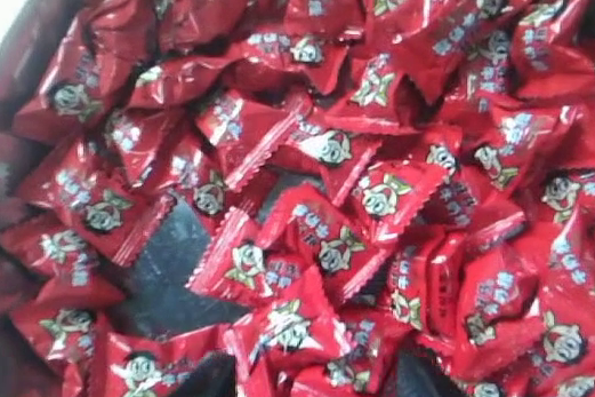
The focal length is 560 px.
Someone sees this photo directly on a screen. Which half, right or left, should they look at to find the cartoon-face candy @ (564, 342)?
right
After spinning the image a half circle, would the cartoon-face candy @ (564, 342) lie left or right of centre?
left
